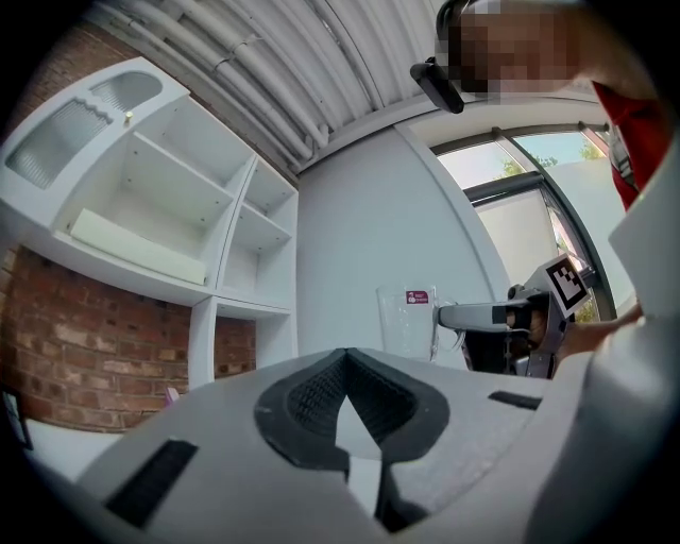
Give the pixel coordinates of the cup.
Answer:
[407, 319]

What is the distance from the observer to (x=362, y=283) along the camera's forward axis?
840mm

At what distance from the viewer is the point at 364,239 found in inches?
36.31

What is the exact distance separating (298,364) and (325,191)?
1368 millimetres

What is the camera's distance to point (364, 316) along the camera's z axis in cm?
77.6

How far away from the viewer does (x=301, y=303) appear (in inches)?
39.08

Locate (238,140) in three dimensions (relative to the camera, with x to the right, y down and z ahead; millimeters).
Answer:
(-437, -557, 502)

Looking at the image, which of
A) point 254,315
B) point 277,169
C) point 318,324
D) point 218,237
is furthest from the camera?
point 277,169

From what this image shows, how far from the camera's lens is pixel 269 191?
77.3 cm

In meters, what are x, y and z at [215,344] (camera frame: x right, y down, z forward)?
(-0.513, 0.302, 0.523)

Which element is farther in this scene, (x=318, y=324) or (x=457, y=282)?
(x=318, y=324)

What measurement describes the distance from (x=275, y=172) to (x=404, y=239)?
74.2 centimetres

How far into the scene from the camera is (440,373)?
68mm

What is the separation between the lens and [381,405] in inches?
2.68

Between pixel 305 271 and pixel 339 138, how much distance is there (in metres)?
1.270

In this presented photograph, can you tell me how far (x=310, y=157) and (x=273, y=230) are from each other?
3.266 feet

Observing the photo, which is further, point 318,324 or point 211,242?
point 318,324

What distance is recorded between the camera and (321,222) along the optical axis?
1144 millimetres
